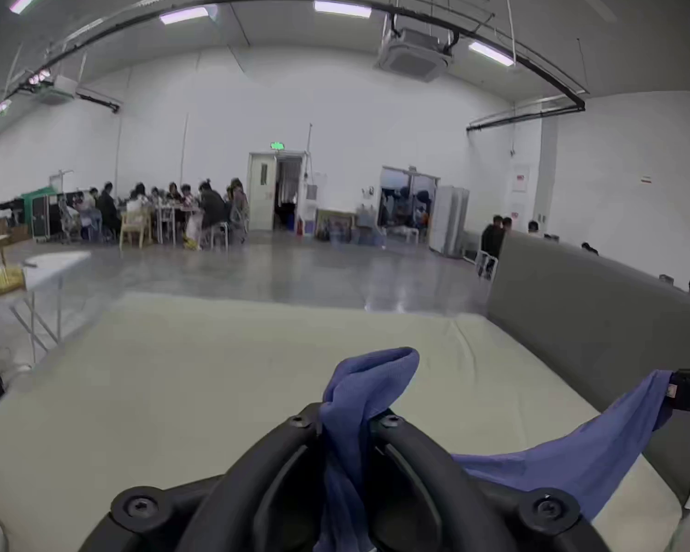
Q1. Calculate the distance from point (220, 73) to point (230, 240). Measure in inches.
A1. About 192.1in

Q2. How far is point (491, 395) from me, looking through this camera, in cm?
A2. About 70.6cm

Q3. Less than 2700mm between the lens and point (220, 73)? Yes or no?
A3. No

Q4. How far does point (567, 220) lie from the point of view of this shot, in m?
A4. About 5.420m

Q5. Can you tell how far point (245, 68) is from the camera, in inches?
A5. About 206.6in

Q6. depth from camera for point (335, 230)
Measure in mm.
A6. About 6307mm

